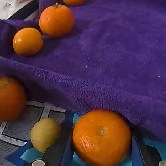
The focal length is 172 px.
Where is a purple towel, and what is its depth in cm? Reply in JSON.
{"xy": [140, 55], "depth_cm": 17.1}
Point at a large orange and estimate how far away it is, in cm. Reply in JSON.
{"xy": [102, 138], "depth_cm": 9.9}
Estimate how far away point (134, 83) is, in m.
0.15
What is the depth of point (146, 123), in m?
0.11
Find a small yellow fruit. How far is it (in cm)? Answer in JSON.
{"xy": [45, 133], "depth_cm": 11.0}
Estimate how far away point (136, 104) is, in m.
0.10
